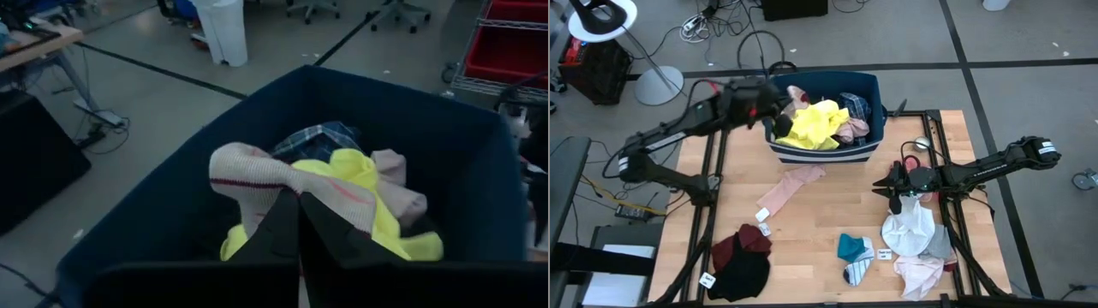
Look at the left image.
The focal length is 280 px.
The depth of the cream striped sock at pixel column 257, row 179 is 10.4cm.
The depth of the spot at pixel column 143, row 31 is 383.2cm.
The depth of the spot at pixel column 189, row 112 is 232.3cm.
